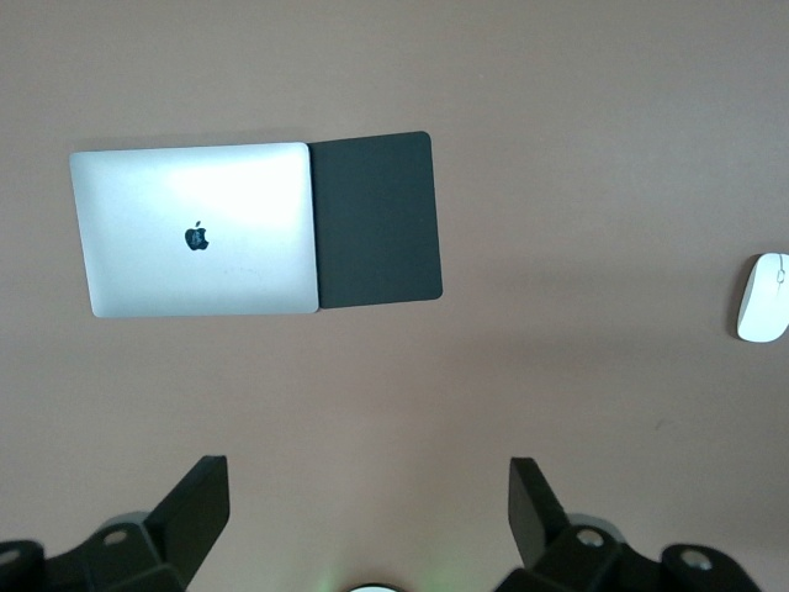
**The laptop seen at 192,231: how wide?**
209 mm

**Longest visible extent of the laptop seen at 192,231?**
302 mm

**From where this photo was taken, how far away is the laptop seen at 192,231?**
600 mm

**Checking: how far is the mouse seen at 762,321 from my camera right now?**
591 mm

